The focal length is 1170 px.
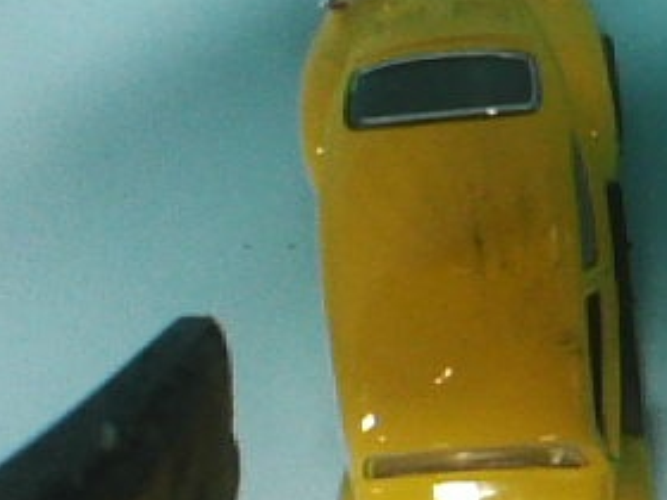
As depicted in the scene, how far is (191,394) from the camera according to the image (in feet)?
0.351

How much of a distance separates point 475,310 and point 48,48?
0.295 ft

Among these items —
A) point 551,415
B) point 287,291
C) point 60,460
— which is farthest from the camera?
point 287,291

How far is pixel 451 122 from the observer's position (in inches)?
5.95

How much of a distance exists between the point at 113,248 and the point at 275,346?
0.031 m

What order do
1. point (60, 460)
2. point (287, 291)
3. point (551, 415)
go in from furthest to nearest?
point (287, 291) → point (551, 415) → point (60, 460)

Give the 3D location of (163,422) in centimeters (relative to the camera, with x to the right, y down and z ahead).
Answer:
(-1.3, 1.4, 10.0)

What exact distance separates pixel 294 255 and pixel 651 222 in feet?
0.188

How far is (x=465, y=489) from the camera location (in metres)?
0.151

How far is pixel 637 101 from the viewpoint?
17.7 centimetres

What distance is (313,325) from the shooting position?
0.193 meters

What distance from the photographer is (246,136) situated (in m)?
0.191

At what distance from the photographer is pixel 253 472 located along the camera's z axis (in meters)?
0.198

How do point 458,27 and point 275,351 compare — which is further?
point 275,351

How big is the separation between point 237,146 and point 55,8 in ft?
0.123

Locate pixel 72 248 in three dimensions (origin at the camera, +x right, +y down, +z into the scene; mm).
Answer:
(-42, -1, 201)

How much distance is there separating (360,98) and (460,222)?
22 mm

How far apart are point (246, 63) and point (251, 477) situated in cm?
6.7

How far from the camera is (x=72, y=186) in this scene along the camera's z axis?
7.86 inches

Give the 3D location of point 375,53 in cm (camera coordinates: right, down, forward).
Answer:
(0.5, -2.6, 15.7)

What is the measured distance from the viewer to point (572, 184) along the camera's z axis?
0.149 meters

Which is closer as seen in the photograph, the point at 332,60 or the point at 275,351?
the point at 332,60
